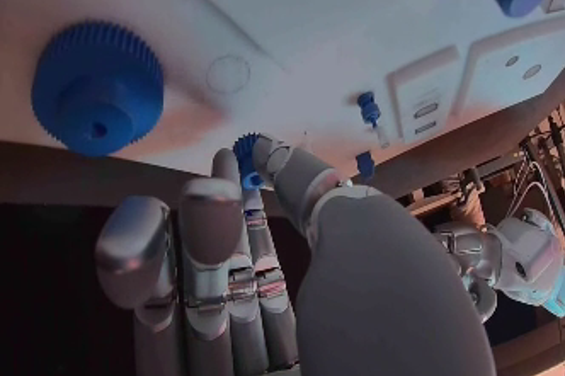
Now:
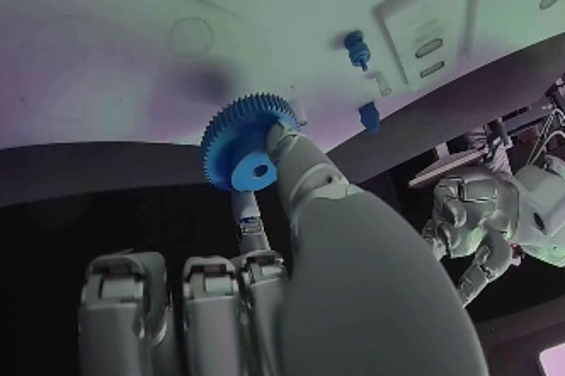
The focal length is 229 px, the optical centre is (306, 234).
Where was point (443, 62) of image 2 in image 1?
[435, 121]
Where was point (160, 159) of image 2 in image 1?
[164, 183]
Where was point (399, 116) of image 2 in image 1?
[389, 164]
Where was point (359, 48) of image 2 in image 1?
[371, 108]
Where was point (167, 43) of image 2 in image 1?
[205, 75]
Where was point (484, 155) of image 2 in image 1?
[457, 199]
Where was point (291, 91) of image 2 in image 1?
[303, 136]
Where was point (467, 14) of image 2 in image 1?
[461, 83]
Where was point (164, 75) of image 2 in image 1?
[193, 105]
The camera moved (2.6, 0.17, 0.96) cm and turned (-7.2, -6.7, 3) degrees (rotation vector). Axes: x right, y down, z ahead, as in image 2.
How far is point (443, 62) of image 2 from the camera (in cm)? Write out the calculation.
Same point in image 1: (435, 121)
Lens distortion: too large to triangulate
Depth by eye ≈ 17.0 cm
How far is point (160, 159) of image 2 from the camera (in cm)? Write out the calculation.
Same point in image 1: (164, 183)
Lens distortion: too large to triangulate
Depth by eye ≈ 19.2 cm
